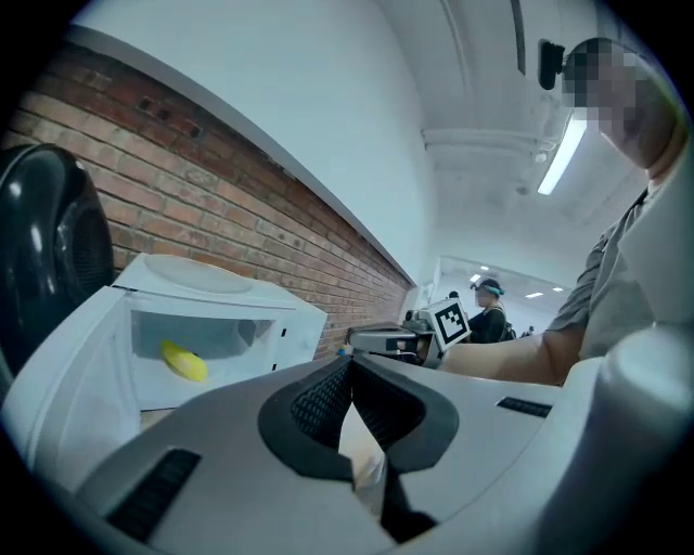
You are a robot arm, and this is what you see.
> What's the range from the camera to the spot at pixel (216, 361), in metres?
0.337 metres
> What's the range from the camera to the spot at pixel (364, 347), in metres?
0.226 metres
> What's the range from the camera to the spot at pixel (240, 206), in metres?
0.458 metres
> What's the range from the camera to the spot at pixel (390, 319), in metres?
2.301 metres
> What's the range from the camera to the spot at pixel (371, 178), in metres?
0.771 metres
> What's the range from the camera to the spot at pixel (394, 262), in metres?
1.486 metres
